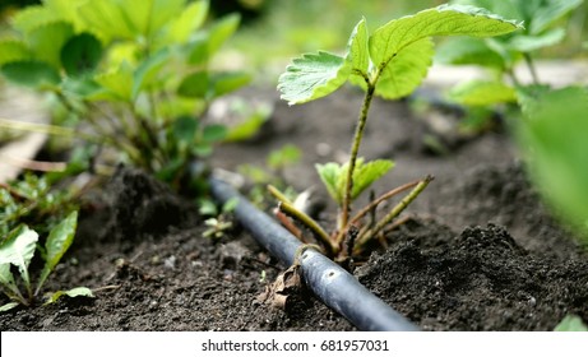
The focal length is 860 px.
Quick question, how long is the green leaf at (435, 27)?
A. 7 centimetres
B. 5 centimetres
A
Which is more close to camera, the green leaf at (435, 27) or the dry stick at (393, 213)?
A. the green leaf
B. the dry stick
A
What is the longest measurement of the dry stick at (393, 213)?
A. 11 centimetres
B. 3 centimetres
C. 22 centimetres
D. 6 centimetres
D
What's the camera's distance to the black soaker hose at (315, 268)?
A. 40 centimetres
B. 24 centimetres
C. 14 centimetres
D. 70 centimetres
A
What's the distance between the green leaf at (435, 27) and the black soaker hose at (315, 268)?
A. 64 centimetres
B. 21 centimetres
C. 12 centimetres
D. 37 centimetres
C
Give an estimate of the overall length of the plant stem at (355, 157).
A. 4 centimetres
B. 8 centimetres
B
